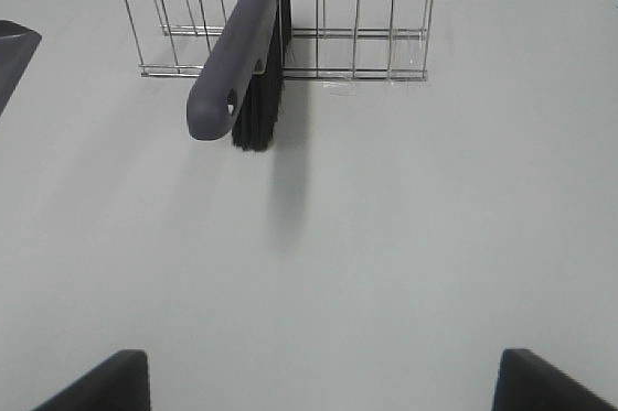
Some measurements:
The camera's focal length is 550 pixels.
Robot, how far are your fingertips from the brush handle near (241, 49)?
About 30.9 cm straight-line.
